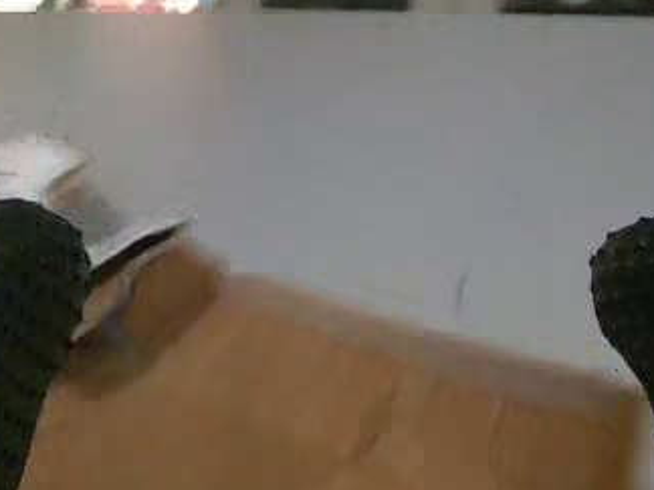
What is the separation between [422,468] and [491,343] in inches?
2.84

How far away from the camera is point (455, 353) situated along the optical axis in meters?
0.272

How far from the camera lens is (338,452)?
238 millimetres

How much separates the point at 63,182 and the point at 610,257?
0.971ft

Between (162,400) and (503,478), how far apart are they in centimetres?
10.7

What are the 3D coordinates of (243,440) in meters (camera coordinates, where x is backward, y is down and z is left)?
(-0.245, 0.057, 0.025)

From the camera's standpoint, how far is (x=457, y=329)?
11.69 inches

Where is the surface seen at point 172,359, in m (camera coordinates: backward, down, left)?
(-0.281, 0.039, 0.053)

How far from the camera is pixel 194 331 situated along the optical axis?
0.963ft

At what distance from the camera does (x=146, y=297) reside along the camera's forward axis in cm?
29.3

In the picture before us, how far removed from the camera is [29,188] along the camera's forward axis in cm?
34.7

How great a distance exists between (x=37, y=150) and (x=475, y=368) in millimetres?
228

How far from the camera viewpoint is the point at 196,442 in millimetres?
245

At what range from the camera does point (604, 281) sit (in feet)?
0.346

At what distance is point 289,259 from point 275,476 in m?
0.126

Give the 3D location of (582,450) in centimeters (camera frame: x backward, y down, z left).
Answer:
(-23.1, 5.6, -7.0)

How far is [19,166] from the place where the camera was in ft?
1.195
